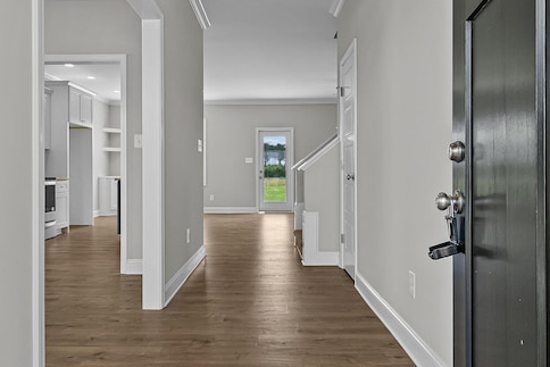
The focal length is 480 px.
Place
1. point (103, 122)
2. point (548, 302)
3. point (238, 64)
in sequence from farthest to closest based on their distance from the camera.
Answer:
point (103, 122) → point (238, 64) → point (548, 302)

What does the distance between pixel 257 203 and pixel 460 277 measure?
33.8ft

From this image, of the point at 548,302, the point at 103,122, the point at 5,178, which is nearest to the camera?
the point at 548,302

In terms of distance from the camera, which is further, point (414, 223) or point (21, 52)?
point (414, 223)

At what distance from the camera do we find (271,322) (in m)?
2.93

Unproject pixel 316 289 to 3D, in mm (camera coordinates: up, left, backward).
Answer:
(-840, -327, -3794)

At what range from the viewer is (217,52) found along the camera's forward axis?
6.81m

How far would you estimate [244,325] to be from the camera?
2.86 m

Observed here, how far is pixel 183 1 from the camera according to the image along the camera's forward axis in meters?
4.07

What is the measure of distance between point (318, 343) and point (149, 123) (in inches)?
69.1

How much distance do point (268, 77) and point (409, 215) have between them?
21.9ft

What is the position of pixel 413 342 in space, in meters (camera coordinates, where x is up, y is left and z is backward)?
(-0.78, -0.67, -2.35)

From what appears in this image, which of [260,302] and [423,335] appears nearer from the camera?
[423,335]

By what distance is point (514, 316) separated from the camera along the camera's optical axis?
820 mm

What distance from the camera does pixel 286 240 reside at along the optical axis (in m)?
6.60

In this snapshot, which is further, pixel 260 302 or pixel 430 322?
pixel 260 302

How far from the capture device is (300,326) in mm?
2852

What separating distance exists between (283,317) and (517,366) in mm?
2326

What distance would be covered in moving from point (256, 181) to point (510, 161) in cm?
1057

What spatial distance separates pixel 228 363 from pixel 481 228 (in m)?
1.65

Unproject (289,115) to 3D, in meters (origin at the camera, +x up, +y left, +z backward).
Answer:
(1.64, -0.33, -11.43)

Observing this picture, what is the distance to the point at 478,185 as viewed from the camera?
996mm

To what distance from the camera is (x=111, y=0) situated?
180 inches
